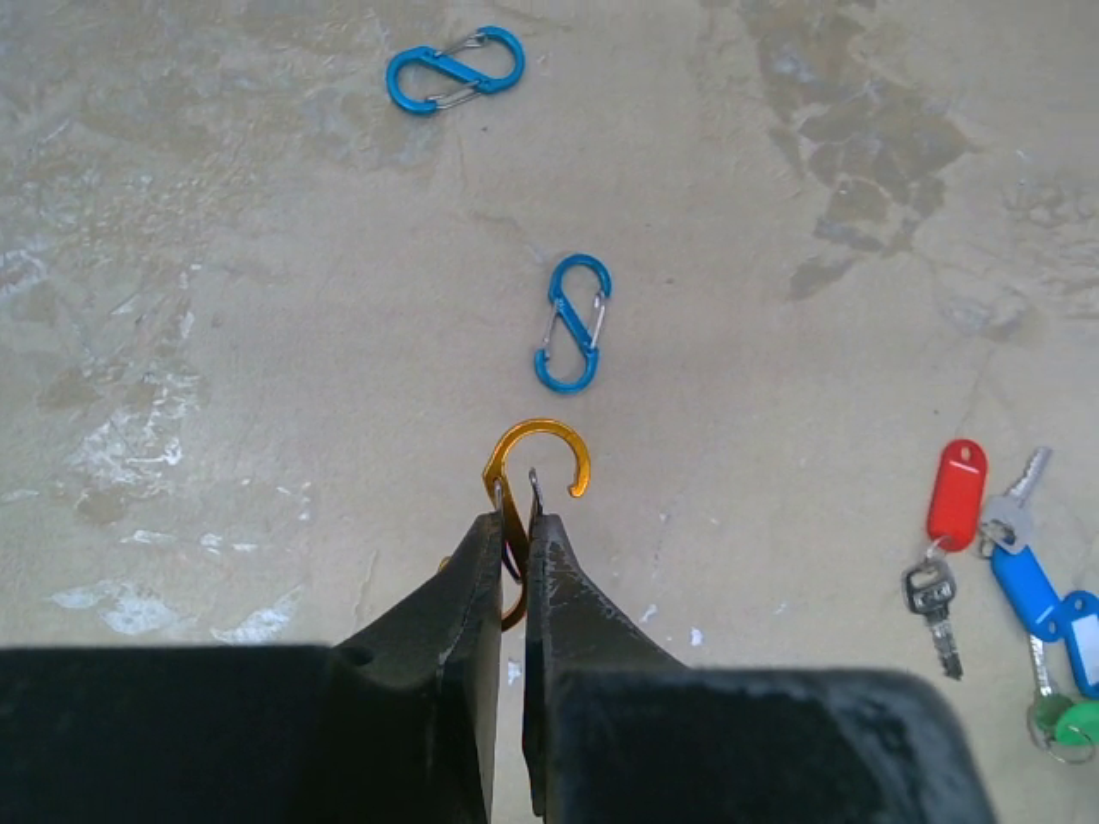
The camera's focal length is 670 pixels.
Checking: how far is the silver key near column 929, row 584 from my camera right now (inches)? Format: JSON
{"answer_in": 11.0}

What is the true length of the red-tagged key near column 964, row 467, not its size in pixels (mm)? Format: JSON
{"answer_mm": 48}

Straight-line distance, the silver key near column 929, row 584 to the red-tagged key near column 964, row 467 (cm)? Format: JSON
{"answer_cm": 5.2}

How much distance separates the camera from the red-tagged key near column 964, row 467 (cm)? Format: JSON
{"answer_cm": 28.3}

